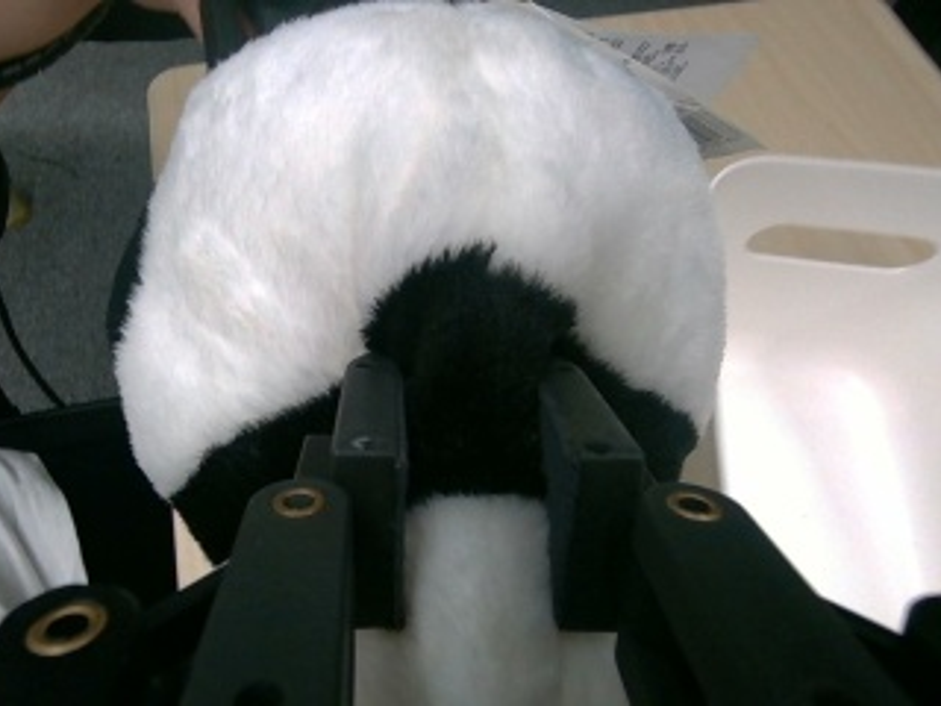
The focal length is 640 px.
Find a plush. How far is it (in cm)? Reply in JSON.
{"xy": [430, 207], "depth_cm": 8.5}
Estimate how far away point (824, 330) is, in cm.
33.2
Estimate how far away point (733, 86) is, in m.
0.48
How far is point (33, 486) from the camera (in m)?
0.43
